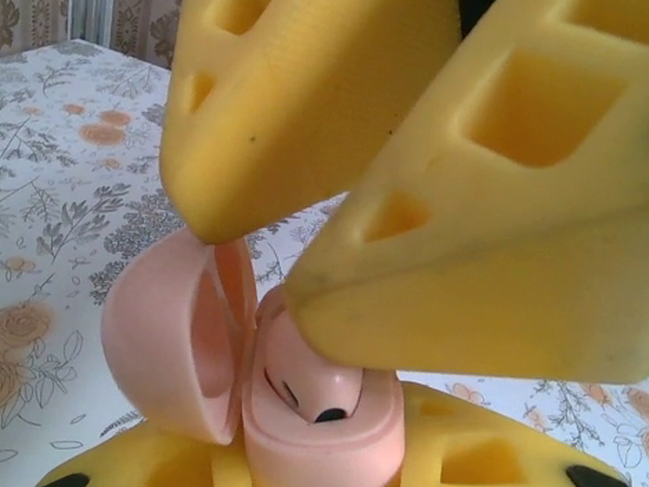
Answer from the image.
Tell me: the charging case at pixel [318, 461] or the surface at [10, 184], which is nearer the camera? The charging case at pixel [318, 461]
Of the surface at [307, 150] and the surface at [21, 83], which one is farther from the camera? The surface at [21, 83]
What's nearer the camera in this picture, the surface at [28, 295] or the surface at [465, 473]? The surface at [465, 473]
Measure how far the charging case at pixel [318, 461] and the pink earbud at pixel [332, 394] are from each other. ~7 mm
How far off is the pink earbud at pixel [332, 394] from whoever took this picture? ~63 mm
